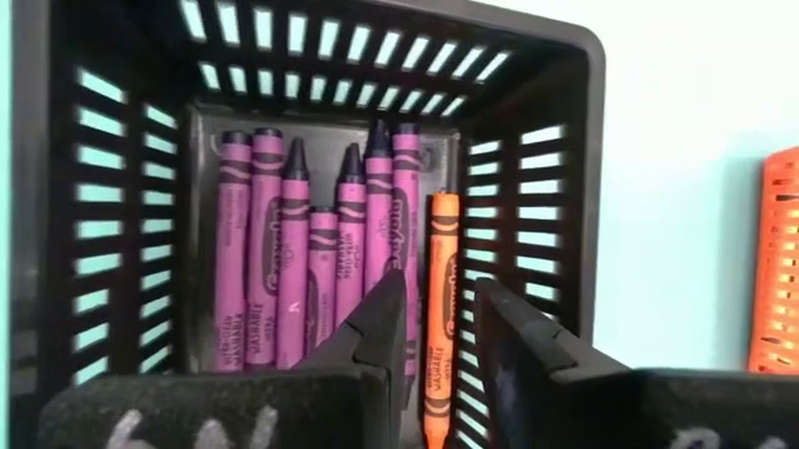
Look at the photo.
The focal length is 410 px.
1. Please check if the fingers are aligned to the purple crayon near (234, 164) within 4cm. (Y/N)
N.
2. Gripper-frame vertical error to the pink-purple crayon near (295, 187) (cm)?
The TCP, moving up or down in the tool frame to center on the pink-purple crayon near (295, 187), needs to go 2.2cm up.
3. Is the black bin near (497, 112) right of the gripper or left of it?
From the hand's current position, the black bin near (497, 112) is to the right.
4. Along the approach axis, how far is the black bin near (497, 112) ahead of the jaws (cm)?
Along the tool axis, the black bin near (497, 112) sits beyond the tool tip by 4.0cm.
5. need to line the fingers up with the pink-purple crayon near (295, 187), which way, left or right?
With the gripper as reference, the pink-purple crayon near (295, 187) sits to the left.
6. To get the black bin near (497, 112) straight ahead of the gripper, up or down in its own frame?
For pointing at the black bin near (497, 112), the required vertical shift in the gripper's frame is up.
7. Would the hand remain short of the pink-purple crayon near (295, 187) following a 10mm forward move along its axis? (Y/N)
Y.
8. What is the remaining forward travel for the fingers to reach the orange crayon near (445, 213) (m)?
Ignoring sideways offset, the orange crayon near (445, 213) is ahead of the fingertips along the tool axis by 0.040m.
